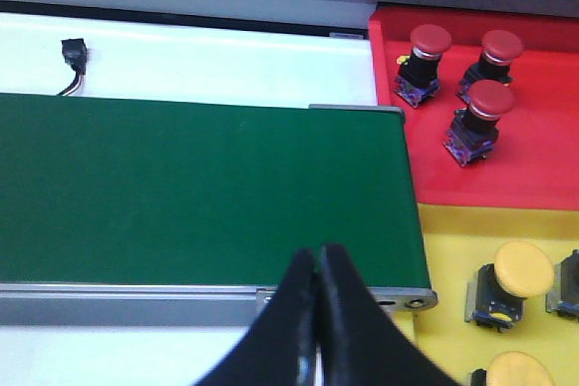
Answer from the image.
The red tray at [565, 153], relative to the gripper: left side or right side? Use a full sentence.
The red tray lies to the gripper's right.
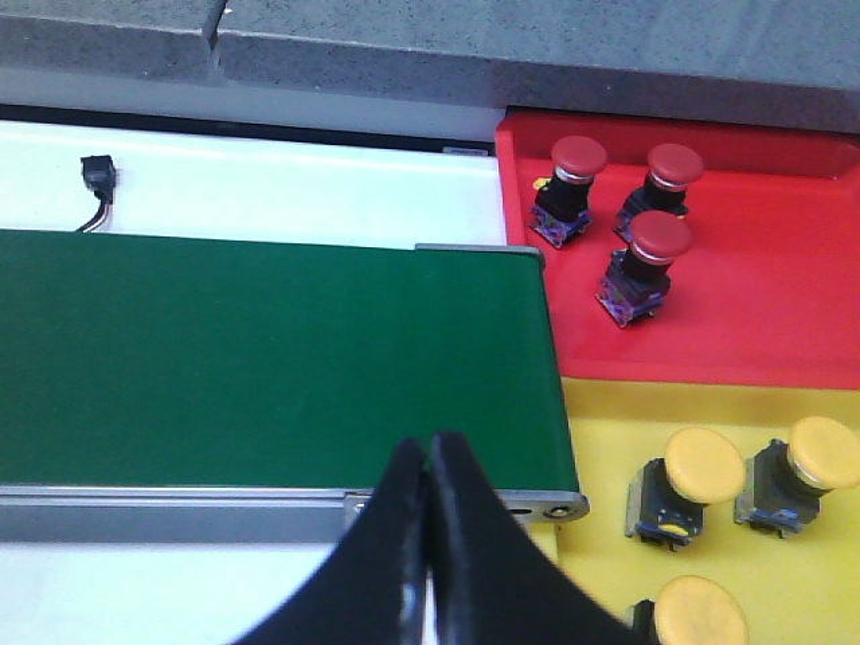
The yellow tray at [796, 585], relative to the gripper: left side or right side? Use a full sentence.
The yellow tray at [796, 585] lies to the gripper's right.
